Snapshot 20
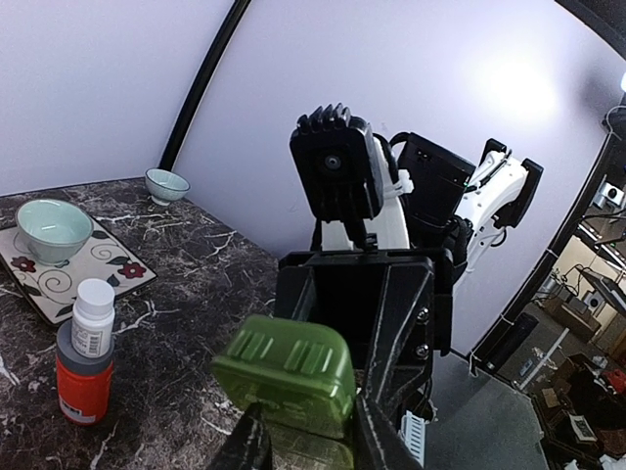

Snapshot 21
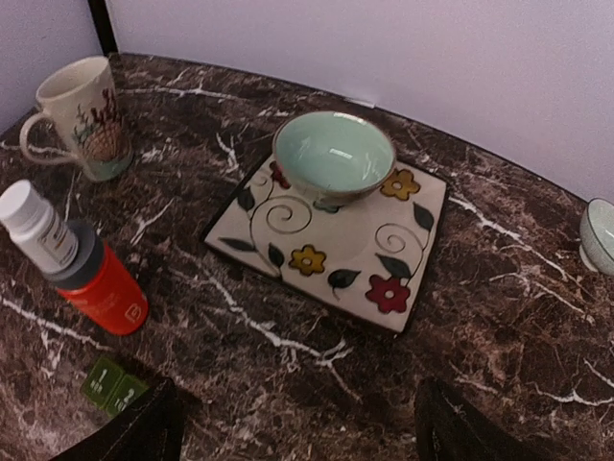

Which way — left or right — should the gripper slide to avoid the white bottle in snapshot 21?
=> right
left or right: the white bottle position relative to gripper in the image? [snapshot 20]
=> left
